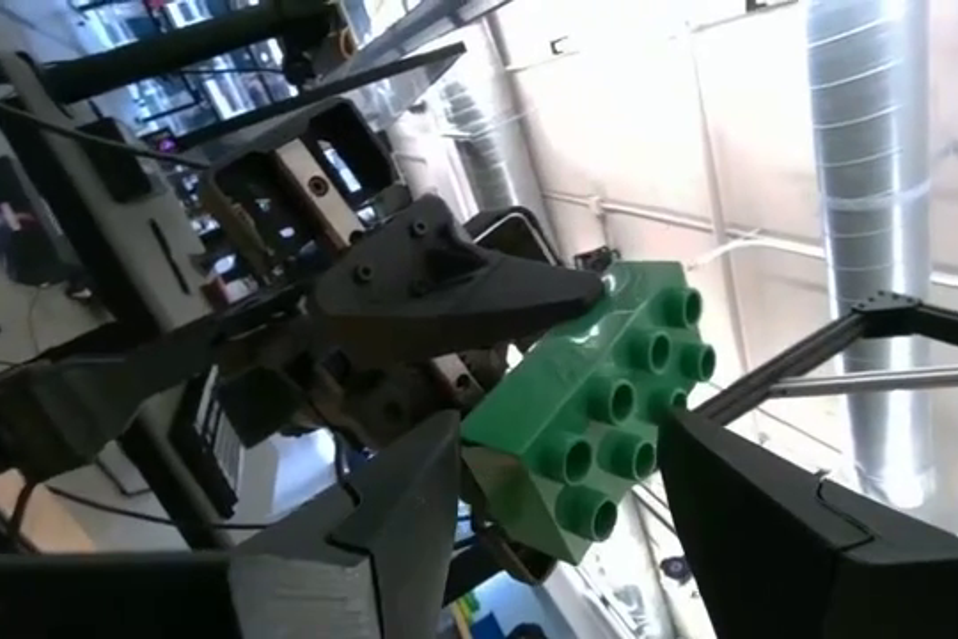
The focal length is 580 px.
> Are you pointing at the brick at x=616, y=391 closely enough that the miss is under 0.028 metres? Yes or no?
yes
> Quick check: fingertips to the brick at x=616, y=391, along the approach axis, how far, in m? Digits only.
0.009
